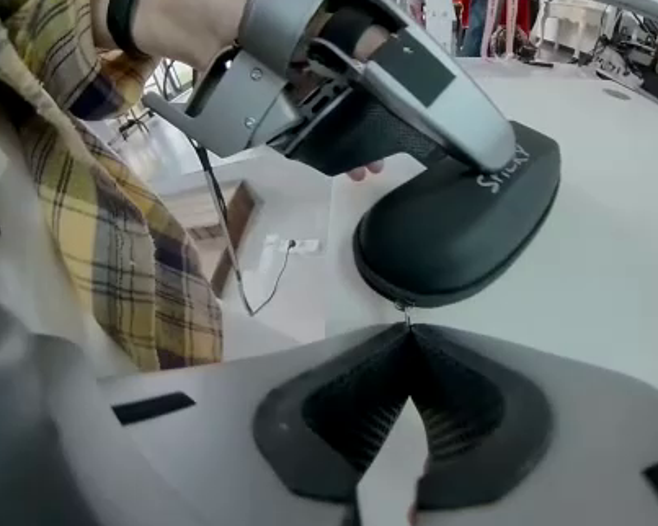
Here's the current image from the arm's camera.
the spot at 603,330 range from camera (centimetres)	8.1
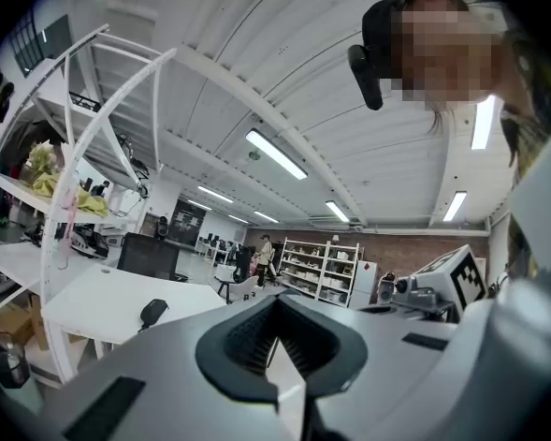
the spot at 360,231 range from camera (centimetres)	409.3
